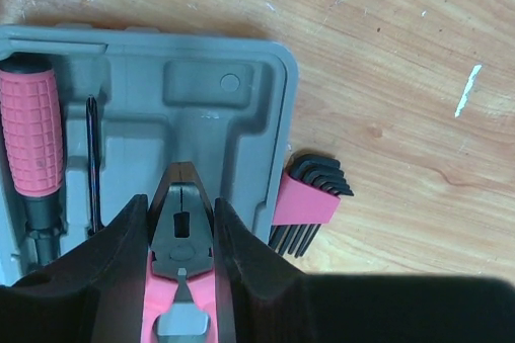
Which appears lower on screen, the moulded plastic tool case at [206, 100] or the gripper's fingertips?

the gripper's fingertips

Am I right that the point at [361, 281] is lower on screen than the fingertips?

yes

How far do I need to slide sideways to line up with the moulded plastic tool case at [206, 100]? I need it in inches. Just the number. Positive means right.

0.4

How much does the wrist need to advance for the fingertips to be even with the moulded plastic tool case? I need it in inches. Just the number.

1.8

